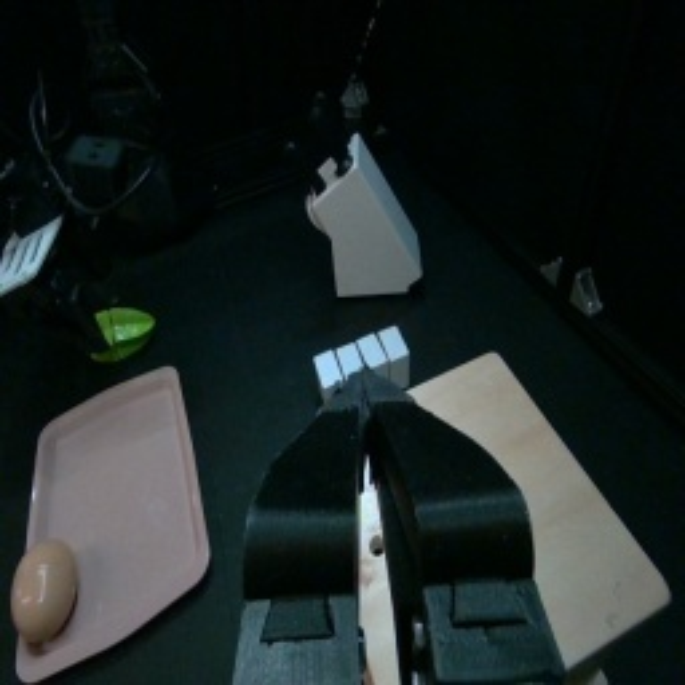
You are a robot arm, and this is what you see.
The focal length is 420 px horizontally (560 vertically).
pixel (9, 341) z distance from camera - 61.3 cm
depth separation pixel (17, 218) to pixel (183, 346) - 18.9 cm
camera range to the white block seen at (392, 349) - 47.1 cm
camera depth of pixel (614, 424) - 45.8 cm
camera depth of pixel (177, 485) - 44.2 cm
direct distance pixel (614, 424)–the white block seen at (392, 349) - 25.1 cm
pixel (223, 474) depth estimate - 45.1 cm
